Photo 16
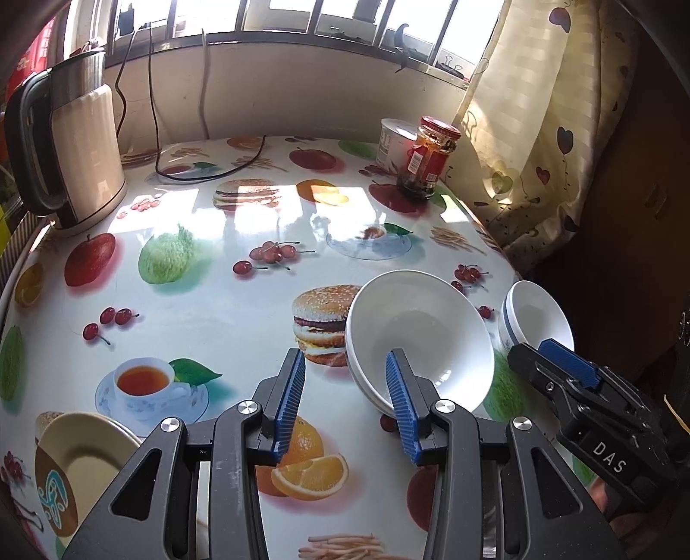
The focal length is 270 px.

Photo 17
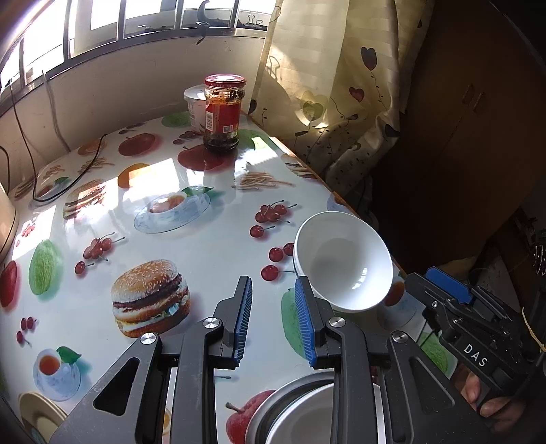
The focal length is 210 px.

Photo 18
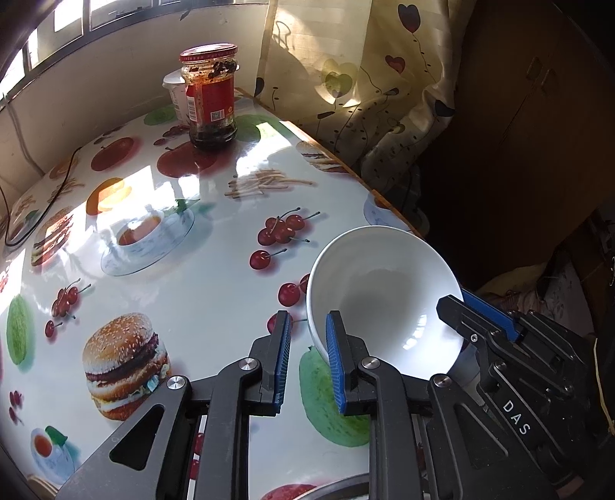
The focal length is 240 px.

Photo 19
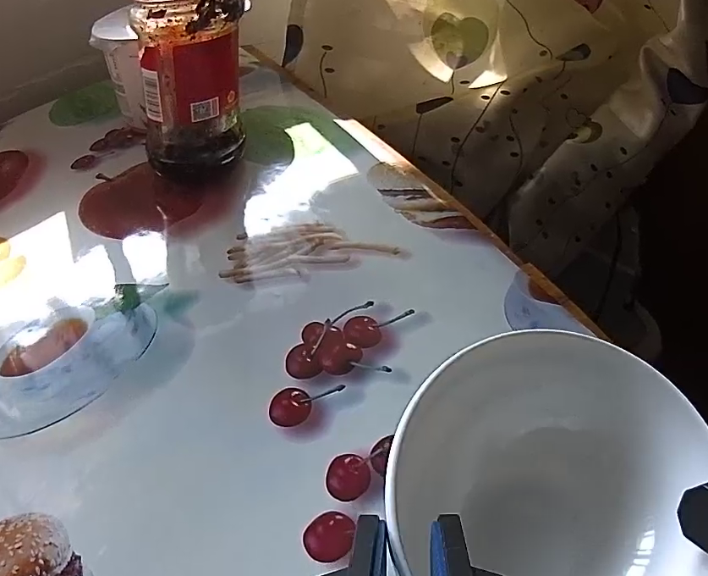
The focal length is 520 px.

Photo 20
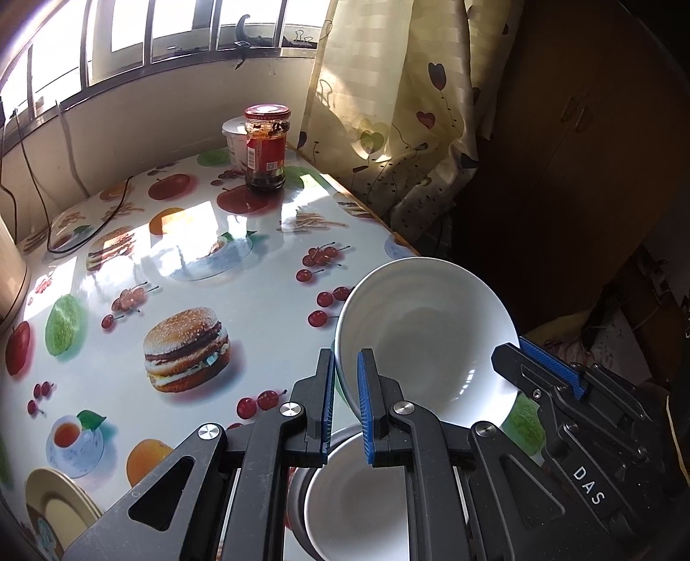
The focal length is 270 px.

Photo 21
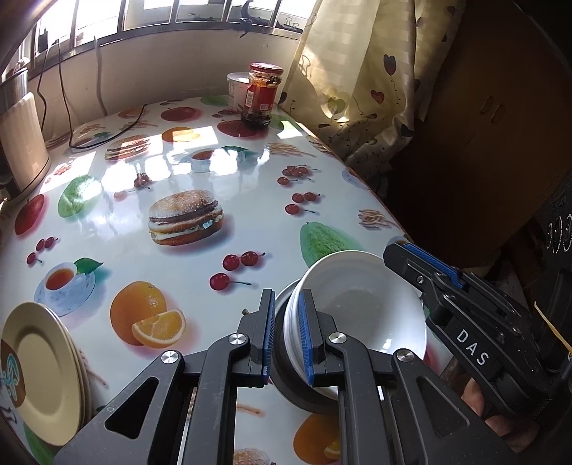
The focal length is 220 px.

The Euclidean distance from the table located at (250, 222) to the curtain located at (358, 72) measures 488 mm.
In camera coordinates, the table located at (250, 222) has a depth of 266 mm.
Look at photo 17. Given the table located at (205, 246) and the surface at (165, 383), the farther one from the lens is the table located at (205, 246).
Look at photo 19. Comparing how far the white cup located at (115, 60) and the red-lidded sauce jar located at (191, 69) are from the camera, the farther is the white cup.
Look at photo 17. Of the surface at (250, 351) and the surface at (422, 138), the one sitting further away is the surface at (422, 138).
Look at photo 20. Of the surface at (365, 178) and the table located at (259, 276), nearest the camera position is the table located at (259, 276).
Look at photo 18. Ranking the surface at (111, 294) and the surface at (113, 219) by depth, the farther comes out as the surface at (113, 219).
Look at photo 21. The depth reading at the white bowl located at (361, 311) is 150 mm.
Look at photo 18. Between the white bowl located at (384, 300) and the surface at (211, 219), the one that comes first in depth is the white bowl located at (384, 300).
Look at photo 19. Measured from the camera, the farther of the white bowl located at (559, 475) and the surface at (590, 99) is the surface at (590, 99).
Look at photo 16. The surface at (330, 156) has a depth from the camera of 440 mm.
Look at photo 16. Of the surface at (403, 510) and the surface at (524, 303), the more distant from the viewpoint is the surface at (524, 303).
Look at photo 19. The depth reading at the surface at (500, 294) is 266 mm.
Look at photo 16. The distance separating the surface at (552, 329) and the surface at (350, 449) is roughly 266 mm.
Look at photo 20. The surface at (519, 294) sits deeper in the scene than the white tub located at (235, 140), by 449 mm.
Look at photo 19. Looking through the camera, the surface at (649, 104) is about 423 mm away.
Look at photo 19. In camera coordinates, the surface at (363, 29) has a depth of 433 mm.
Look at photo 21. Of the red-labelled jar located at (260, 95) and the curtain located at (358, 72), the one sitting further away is the curtain.
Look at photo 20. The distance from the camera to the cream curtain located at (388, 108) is 419 mm.
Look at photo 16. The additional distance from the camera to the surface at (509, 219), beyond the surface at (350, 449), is 347 mm.
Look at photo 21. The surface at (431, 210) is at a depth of 803 mm.
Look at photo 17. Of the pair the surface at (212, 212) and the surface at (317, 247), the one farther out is the surface at (212, 212).
